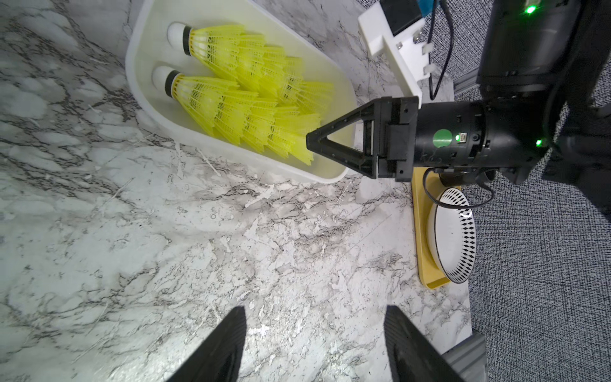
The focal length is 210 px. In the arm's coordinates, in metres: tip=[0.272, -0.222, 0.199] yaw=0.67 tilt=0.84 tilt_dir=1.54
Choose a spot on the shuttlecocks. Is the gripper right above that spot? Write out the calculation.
Shuttlecocks: pixel (231, 109)
Spot straight below the gripper: (217, 260)
Offset right in the image ≈ -0.002 m
Offset up in the image ≈ 0.155 m
Image right, in the arm's axes = (cos(yaw), sin(yaw)) = (cos(0.67), sin(0.67)) = (0.784, 0.621)
Image up, in the arm's axes = (-sin(yaw), cos(yaw)) = (-0.621, 0.784)
Move = offset right × image right + offset up × image up = -0.002 × (0.784, 0.621) + 0.155 × (-0.621, 0.784) = (-0.098, 0.120) m
New position = tip + move = (0.272, -0.222) + (-0.098, 0.120) = (0.174, -0.102) m
Length of the move = √((-0.098)² + 0.120²) = 0.155 m
Lined up (within 0.02 m)? 0.155 ≥ 0.02, so no
